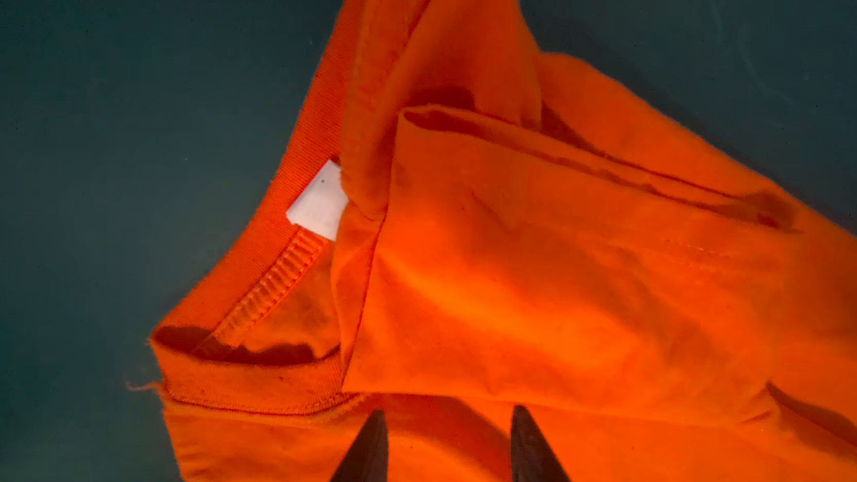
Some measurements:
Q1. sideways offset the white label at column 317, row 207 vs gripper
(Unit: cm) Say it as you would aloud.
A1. Five centimetres to the left.

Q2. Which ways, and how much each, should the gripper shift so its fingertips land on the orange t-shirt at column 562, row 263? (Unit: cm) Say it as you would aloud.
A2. Four centimetres to the right, one centimetre up and four centimetres forward.

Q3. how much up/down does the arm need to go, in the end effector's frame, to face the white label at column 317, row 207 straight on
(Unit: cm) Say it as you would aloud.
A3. Three centimetres up.

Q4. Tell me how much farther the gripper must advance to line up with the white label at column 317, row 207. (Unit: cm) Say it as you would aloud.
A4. Five centimetres.

